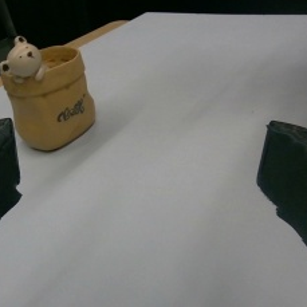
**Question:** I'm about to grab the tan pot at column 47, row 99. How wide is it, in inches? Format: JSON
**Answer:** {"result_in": 2.8}

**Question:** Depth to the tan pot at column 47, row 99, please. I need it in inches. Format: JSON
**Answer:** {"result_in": 10.2}

